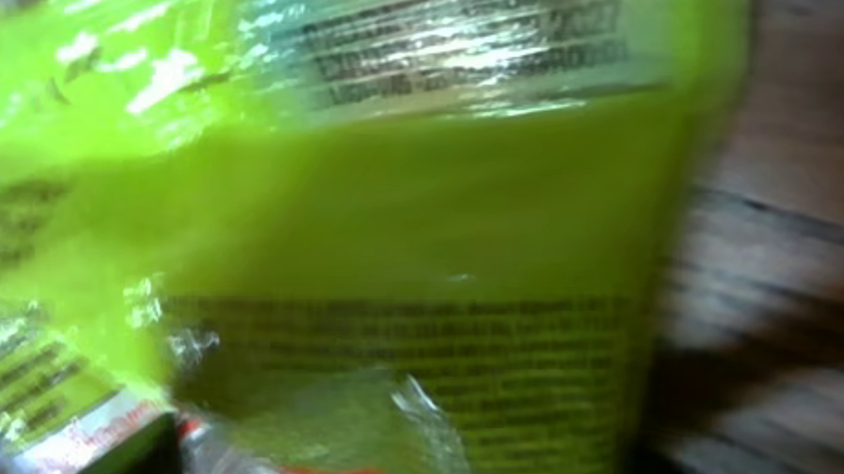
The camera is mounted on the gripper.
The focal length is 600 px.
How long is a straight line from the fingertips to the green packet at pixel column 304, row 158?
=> 4.9 centimeters
